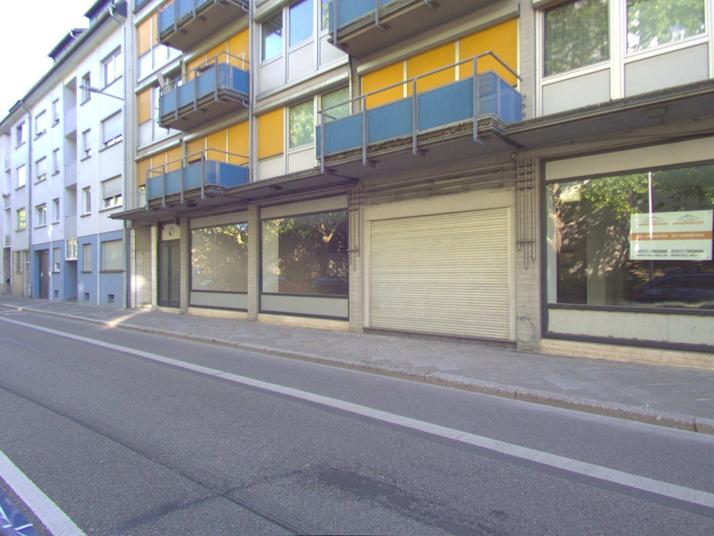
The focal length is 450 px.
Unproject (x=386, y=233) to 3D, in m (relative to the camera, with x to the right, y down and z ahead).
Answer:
(0.66, -0.75, 10.14)

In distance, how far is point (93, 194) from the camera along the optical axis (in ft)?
69.3

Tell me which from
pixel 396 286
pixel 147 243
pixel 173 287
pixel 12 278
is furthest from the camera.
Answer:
pixel 12 278

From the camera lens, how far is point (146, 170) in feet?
58.1

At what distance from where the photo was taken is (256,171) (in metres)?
13.1

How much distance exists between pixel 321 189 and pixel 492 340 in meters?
5.38

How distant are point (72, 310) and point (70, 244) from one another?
5.61 meters

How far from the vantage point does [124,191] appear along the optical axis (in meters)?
18.2

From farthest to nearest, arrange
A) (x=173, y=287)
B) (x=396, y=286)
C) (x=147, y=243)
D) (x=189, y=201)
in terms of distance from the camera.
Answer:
(x=147, y=243)
(x=173, y=287)
(x=189, y=201)
(x=396, y=286)

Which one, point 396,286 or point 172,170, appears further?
point 172,170

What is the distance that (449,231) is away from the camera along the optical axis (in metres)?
9.10

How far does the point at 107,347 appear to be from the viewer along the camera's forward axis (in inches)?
384

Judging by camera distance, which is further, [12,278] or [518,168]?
[12,278]

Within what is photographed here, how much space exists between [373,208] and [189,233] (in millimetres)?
8149

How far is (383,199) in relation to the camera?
394 inches

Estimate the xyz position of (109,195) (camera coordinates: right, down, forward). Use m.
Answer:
(-11.49, -3.25, 20.19)

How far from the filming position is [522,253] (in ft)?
26.5

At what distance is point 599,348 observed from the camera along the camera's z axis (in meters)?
7.37

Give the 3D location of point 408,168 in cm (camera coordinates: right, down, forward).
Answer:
(109, -206, 949)

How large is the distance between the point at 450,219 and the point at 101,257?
59.2 feet

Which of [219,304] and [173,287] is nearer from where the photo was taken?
[219,304]

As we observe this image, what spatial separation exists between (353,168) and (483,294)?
11.9ft

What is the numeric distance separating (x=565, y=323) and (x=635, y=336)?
1.01 meters
